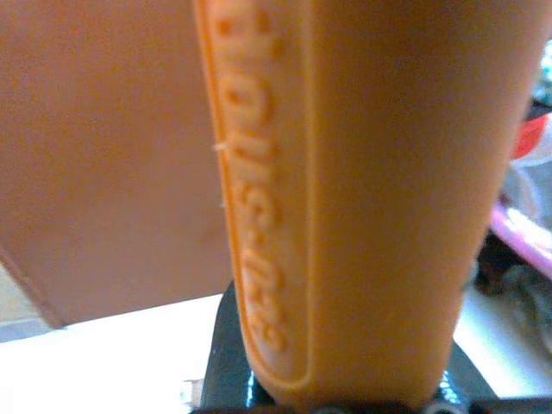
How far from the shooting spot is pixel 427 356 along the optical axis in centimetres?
6.3

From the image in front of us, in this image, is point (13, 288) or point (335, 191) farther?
point (13, 288)

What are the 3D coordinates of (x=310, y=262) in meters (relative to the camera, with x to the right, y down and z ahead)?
(0.005, 0.009, 0.058)

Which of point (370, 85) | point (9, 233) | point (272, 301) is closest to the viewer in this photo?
point (370, 85)

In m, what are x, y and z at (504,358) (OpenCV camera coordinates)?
(0.553, 0.373, 0.861)

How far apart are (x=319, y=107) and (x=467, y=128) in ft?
0.06

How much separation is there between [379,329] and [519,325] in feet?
3.55

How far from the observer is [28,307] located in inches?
42.90

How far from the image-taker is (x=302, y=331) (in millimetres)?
65

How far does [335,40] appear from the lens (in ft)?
0.14

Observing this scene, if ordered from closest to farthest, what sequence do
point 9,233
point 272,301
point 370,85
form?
point 370,85 → point 272,301 → point 9,233

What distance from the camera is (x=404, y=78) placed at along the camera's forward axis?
0.142ft

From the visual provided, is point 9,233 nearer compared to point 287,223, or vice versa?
point 287,223

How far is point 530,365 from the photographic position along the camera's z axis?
836mm

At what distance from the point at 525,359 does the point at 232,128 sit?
106.5 centimetres

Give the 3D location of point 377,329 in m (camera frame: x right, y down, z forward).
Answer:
(0.017, 0.021, 0.060)

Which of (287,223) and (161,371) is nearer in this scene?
(287,223)

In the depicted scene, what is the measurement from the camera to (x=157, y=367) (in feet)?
3.21

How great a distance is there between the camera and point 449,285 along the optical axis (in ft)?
0.19

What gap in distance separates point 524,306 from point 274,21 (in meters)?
1.04

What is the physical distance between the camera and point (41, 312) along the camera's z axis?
43.30 inches

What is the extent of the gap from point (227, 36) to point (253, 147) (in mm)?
16

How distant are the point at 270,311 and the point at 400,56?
48mm
